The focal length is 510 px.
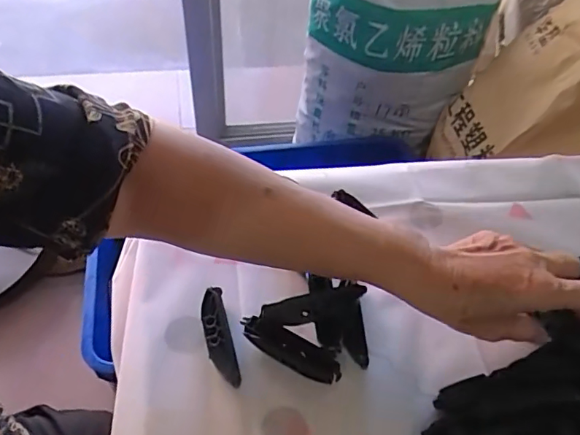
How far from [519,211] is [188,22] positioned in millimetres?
873

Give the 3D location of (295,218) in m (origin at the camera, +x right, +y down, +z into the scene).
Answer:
(0.004, 0.001, 0.338)

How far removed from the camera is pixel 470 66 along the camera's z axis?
35.47 inches

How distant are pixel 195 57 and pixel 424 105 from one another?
551 millimetres

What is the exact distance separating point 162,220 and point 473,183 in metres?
0.32

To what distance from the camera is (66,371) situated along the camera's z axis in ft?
3.48

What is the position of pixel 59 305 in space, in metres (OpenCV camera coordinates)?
(-0.488, 0.186, 1.077)

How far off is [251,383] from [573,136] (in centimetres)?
57.9

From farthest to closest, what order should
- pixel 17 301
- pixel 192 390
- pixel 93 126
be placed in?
pixel 17 301
pixel 192 390
pixel 93 126

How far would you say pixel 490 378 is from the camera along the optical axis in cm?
36.5

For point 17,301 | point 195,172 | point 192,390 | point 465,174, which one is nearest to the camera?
point 195,172

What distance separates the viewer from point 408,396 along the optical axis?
368 mm

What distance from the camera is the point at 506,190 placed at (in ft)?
1.64

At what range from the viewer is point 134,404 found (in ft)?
1.19

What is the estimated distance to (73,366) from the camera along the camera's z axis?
3.498 ft

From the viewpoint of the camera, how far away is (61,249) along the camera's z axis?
332mm

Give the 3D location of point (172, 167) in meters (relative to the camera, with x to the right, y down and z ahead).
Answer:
(-0.076, -0.032, 0.328)

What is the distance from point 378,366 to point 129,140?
0.24 metres

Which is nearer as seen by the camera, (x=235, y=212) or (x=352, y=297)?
(x=235, y=212)

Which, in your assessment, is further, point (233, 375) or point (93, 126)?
point (233, 375)

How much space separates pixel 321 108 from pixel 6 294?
2.545 ft

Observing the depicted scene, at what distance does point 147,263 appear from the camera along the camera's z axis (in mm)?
417

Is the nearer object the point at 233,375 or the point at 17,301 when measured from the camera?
the point at 233,375
